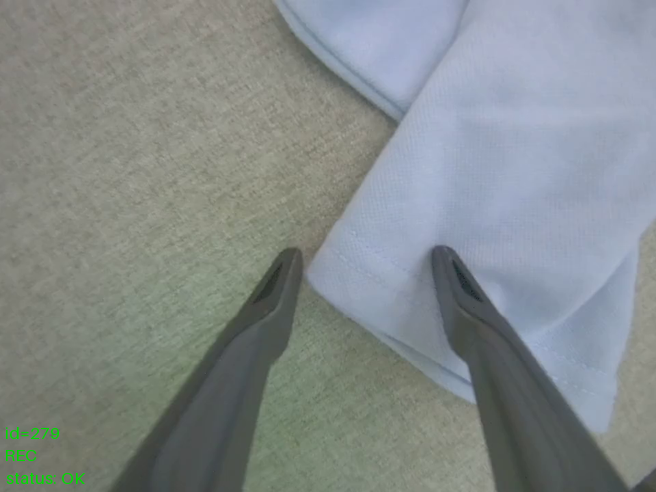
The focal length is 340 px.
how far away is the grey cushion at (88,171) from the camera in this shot approx. 97 millimeters
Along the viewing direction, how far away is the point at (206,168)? approx. 98 millimeters
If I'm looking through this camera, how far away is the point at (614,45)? approx. 96 millimeters
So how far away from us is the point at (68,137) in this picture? approx. 96 millimeters
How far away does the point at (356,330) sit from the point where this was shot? approx. 104 millimeters
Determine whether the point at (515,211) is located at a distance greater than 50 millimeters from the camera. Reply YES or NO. YES
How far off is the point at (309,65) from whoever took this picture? approx. 96 millimeters
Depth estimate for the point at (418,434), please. approx. 111 millimeters
